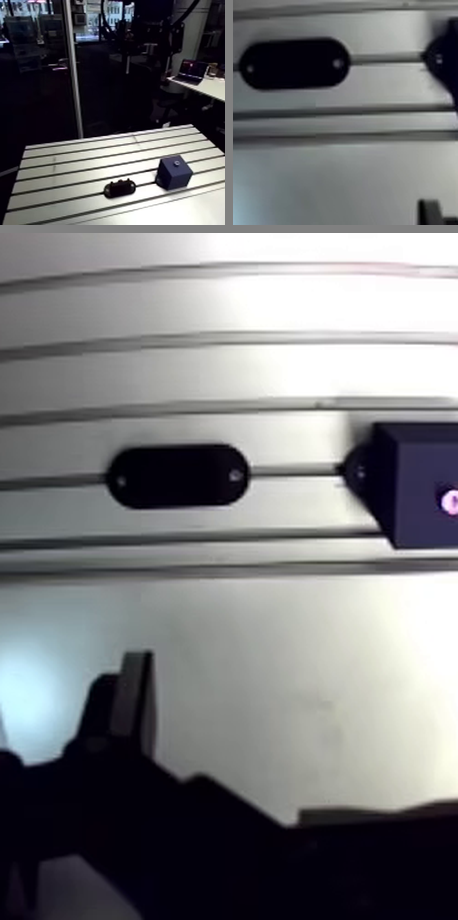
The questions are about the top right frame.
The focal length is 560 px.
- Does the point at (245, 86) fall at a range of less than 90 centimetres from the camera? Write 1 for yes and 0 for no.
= 1
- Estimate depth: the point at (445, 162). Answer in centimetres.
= 54.1
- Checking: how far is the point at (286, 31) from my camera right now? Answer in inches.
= 20.3
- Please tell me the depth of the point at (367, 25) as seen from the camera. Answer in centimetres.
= 50.7
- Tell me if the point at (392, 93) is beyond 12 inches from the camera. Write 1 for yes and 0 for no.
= 1
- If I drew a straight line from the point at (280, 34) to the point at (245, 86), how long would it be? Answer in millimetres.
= 63
